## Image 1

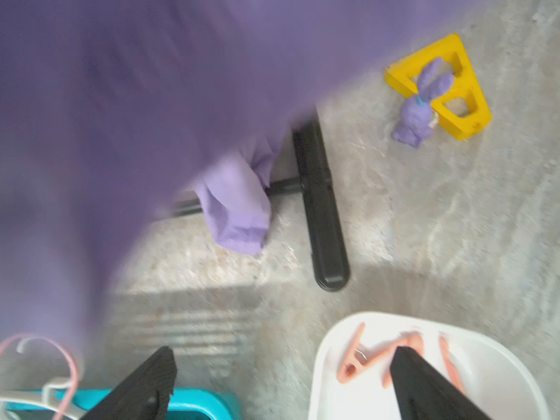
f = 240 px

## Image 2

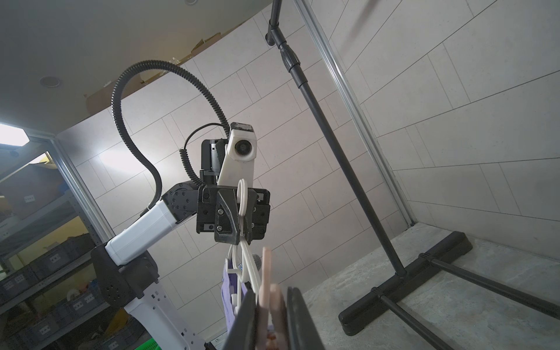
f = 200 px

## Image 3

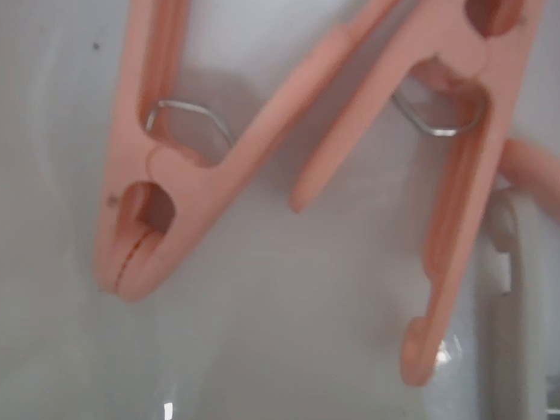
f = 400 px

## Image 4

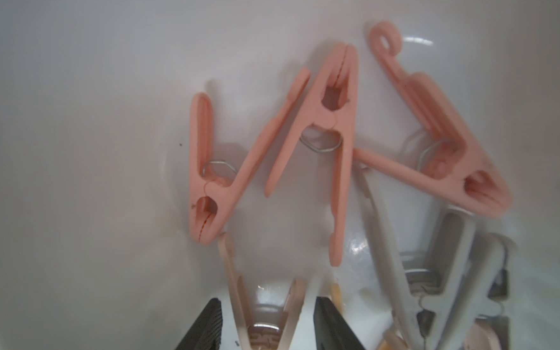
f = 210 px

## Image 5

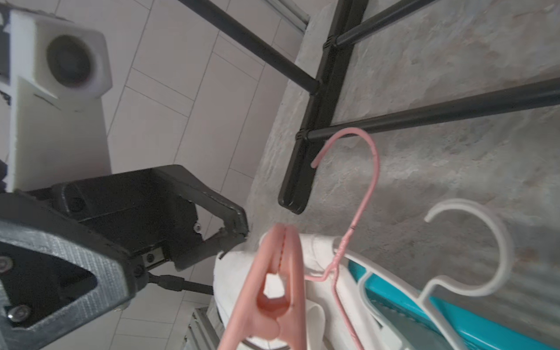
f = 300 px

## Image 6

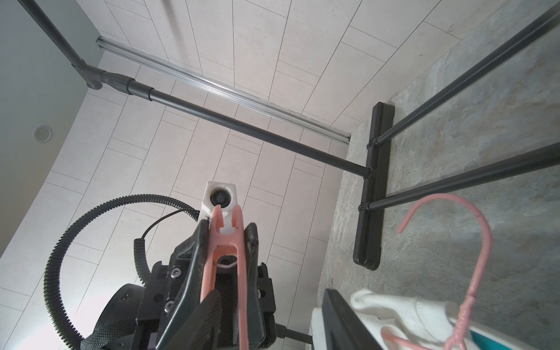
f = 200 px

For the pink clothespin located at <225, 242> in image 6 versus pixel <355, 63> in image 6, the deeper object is pixel <355, 63> in image 6.
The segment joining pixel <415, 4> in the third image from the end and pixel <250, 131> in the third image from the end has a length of 7.5 cm.
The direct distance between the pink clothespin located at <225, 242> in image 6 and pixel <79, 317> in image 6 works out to 79.1 cm.
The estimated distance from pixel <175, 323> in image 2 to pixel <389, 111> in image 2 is 80.3 cm.
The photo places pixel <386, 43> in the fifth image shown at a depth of 46.3 cm.
